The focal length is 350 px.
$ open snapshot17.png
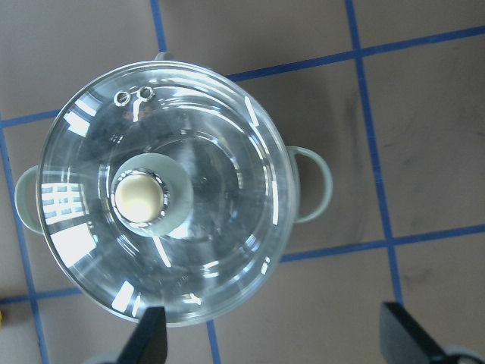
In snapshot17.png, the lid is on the left.
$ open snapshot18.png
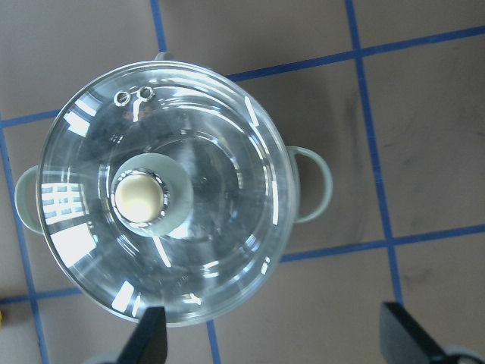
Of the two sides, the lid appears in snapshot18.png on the left.
